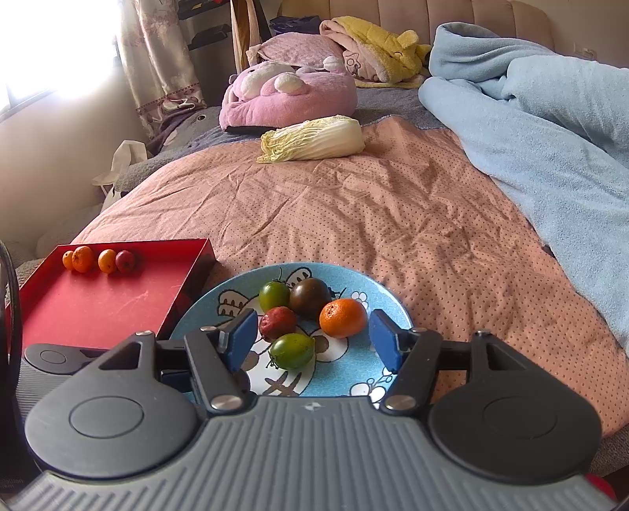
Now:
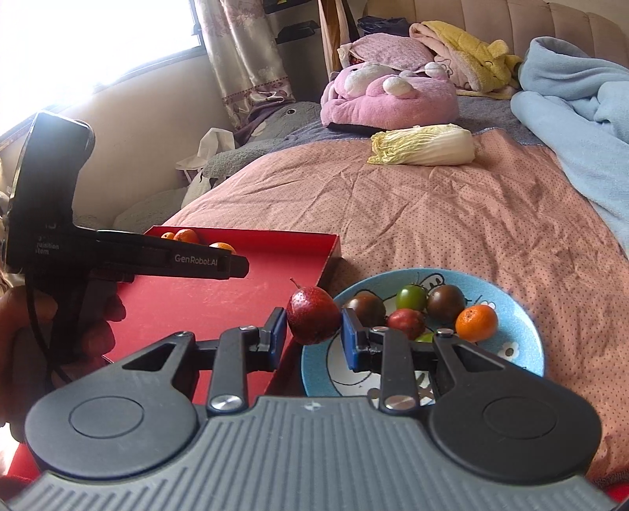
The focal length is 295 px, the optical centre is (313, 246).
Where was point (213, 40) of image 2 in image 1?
[127, 50]
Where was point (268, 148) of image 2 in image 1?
[174, 156]
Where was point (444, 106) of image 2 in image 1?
[337, 99]
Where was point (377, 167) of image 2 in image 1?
[264, 166]
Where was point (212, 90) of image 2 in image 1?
[126, 102]
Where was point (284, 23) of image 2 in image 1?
[199, 28]
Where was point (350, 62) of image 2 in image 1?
[258, 63]
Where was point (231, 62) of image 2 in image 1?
[145, 71]
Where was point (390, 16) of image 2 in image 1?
[303, 15]
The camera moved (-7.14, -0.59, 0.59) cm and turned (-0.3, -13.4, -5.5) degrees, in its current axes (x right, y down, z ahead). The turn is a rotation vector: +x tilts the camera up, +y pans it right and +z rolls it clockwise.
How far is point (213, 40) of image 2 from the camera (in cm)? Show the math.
Same point in image 1: (127, 50)
Lens distortion: too large to triangulate
Estimated depth ≈ 130.1 cm
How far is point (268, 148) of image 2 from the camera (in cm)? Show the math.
Same point in image 1: (174, 156)
Lens distortion: too large to triangulate
Estimated depth ≈ 107.1 cm
